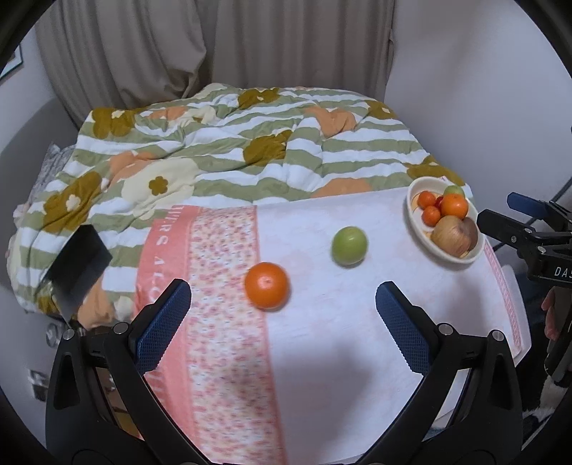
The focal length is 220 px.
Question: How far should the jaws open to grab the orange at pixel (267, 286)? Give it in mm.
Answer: About 54 millimetres.

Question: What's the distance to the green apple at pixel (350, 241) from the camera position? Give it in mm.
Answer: About 284 millimetres.

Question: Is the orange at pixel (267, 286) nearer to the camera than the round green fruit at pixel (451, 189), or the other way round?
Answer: The orange.

